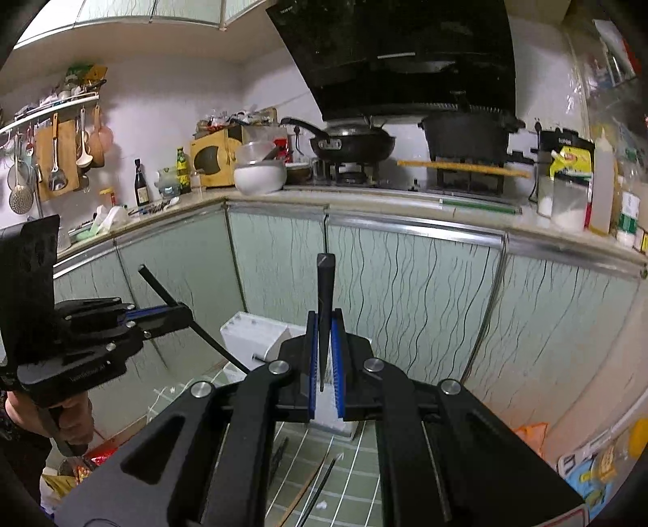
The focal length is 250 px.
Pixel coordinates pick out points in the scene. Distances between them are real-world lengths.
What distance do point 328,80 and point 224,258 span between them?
2.919ft

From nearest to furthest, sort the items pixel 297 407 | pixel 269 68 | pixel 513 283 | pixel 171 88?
1. pixel 297 407
2. pixel 513 283
3. pixel 171 88
4. pixel 269 68

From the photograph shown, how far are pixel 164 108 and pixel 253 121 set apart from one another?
1.902ft

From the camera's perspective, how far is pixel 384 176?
3.561 feet

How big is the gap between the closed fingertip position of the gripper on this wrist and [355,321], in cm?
61.8

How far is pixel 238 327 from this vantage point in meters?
0.39

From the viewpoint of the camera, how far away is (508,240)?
0.40 meters

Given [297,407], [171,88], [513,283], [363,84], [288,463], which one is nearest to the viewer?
[297,407]

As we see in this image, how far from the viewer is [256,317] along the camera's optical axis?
415 millimetres

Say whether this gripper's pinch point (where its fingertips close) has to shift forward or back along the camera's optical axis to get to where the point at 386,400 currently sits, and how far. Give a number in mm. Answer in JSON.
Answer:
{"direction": "back", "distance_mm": 66}

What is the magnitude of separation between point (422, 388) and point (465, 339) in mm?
583

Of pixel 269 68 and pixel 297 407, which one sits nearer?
pixel 297 407

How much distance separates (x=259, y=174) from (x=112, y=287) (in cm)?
60.6

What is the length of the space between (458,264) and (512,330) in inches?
8.47

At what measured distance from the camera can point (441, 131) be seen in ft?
1.98

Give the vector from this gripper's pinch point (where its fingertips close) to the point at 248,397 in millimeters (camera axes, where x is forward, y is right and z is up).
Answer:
(-65, -23, -5)

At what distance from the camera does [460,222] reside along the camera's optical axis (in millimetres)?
457

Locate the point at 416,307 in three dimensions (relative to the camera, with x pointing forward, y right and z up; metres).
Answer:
(0.587, 0.238, -0.119)

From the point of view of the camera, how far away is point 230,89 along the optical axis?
127.7cm

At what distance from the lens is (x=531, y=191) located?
68.4cm

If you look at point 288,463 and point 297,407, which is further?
point 288,463

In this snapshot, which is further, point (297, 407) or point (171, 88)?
point (171, 88)

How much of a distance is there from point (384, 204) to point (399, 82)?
64.0 centimetres

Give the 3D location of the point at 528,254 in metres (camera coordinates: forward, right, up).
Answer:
(0.371, 0.416, 0.010)

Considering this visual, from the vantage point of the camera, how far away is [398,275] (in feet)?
1.93

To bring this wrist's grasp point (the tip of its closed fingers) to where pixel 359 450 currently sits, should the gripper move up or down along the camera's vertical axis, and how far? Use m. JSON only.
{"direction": "down", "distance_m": 0.290}

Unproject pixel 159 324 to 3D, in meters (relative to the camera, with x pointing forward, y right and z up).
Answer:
(0.143, -0.113, -0.045)
